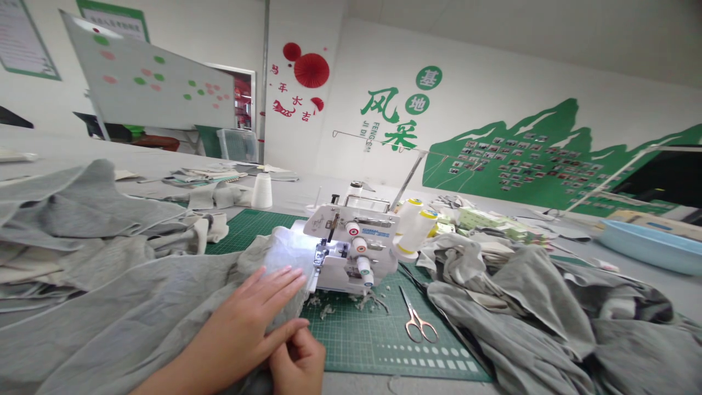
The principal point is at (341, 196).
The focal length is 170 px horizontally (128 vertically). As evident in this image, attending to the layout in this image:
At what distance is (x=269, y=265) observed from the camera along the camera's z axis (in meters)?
0.287

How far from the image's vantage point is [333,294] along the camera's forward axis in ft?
1.166

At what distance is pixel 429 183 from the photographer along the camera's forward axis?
11.005ft

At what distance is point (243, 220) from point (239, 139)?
2.564 m

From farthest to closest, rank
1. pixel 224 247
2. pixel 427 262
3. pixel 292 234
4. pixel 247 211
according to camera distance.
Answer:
pixel 247 211 > pixel 427 262 > pixel 224 247 > pixel 292 234

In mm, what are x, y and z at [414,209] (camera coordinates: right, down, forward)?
(154, 35, 358)

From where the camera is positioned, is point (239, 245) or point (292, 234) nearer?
point (292, 234)

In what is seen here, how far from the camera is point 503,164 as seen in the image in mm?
3446

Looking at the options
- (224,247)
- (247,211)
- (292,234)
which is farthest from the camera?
(247,211)

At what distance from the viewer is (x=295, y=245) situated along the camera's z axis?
1.135 ft

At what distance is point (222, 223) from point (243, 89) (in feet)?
11.672

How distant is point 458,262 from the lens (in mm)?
436

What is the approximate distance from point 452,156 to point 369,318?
12.435 feet

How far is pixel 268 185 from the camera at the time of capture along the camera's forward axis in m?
0.621

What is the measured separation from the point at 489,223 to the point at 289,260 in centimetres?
80.9

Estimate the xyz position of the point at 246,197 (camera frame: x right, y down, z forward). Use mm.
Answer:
(-424, 4, 751)

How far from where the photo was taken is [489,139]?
117.06 inches

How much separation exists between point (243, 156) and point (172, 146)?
2.117m

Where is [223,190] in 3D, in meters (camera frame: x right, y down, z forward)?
(-0.458, -0.034, 0.658)

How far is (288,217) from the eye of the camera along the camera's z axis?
639mm

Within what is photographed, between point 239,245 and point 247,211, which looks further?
point 247,211

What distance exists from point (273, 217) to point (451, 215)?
867mm
